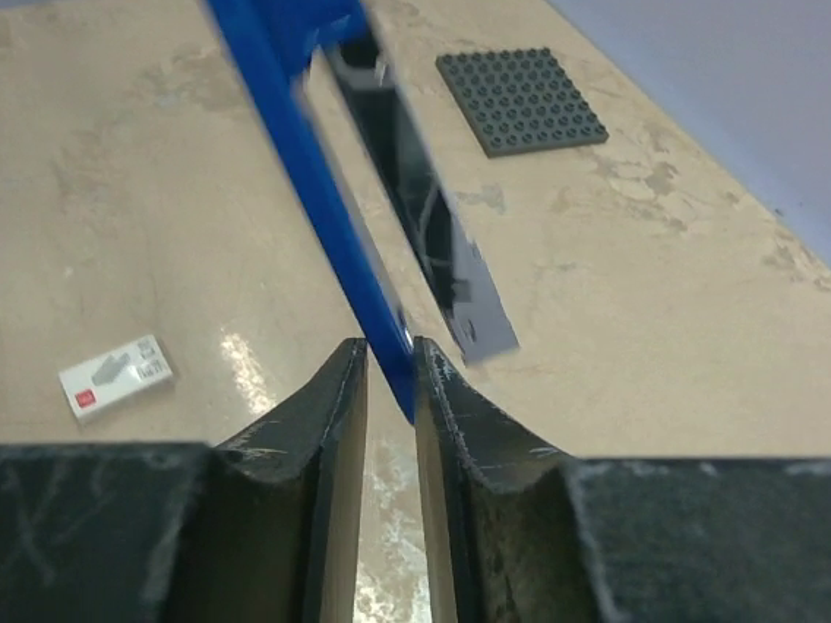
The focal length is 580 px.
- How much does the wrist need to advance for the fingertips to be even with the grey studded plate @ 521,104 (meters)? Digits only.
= 0.385
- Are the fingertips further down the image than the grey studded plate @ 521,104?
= Yes
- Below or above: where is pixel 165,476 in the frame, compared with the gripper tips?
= Below
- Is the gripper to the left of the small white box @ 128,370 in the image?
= No
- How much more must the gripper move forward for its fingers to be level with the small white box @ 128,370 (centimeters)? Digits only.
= 8.7
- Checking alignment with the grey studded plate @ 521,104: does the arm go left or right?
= right
